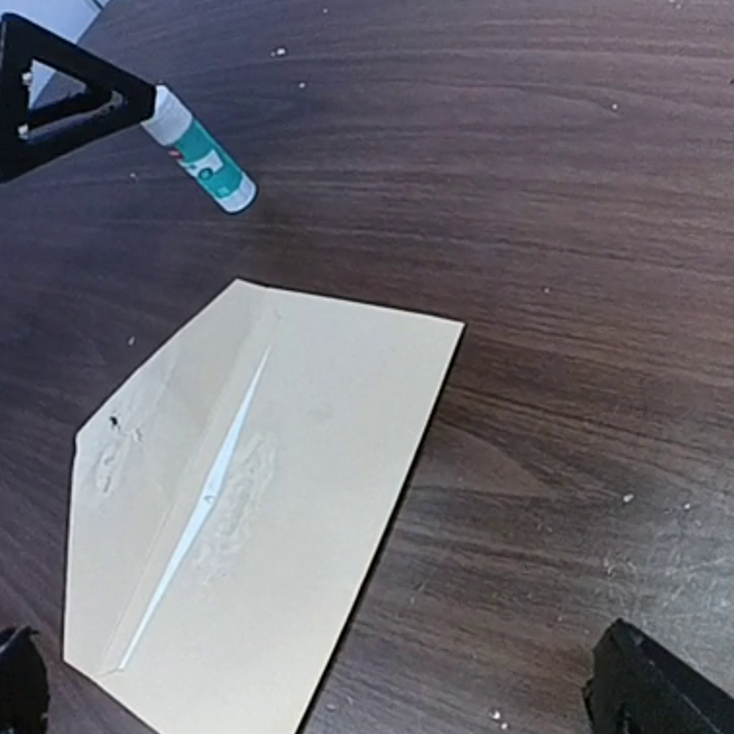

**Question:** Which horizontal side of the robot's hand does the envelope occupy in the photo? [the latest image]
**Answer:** left

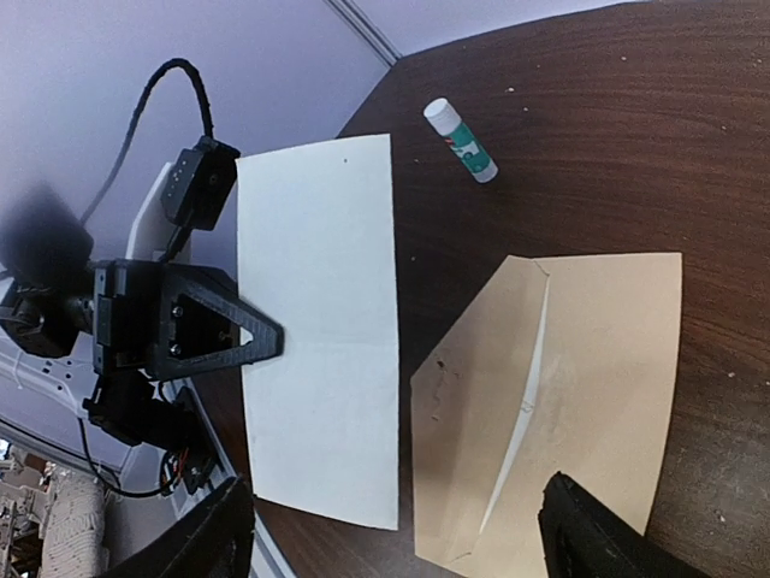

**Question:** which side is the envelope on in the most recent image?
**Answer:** right

